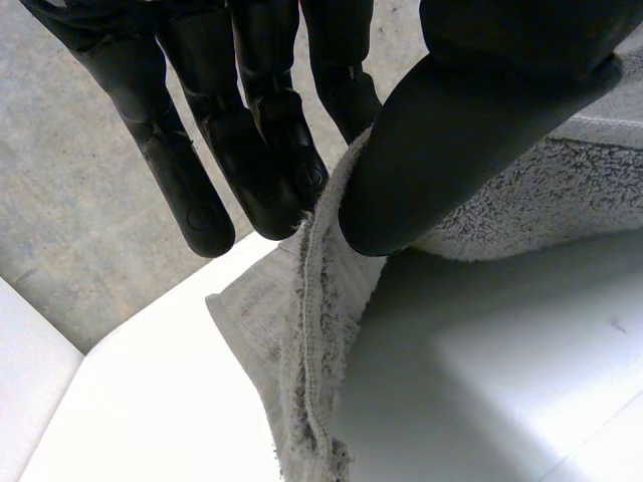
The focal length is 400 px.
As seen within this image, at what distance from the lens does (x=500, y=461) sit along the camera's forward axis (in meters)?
0.145

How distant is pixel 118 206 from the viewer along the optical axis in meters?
0.569

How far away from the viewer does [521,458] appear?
143 mm

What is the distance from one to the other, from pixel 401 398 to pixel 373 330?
55 mm

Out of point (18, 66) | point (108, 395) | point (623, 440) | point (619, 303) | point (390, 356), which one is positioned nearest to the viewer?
point (623, 440)

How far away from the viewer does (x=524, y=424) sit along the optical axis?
5.97 inches

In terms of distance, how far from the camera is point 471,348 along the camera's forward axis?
193 millimetres

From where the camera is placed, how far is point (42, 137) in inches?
20.54

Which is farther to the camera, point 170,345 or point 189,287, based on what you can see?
point 189,287

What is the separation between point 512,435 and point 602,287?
0.280 feet

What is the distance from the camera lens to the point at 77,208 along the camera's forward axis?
21.80 inches

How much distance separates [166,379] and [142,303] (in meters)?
0.285

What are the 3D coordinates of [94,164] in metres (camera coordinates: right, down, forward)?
(-0.318, -0.112, 0.547)

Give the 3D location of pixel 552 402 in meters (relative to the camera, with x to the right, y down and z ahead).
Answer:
(0.090, 0.062, 0.153)

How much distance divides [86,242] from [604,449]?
62.1 centimetres

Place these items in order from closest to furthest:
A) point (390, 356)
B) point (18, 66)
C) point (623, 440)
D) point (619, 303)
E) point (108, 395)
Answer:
point (623, 440), point (619, 303), point (390, 356), point (108, 395), point (18, 66)

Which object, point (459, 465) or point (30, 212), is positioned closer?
point (459, 465)

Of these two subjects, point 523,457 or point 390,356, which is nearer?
point 523,457

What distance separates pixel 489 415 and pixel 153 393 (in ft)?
0.978

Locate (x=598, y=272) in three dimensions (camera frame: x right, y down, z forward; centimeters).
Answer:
(13.5, 1.4, 19.2)

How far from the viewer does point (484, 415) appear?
163mm

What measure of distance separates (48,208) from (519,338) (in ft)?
1.972

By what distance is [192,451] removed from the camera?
0.252 metres
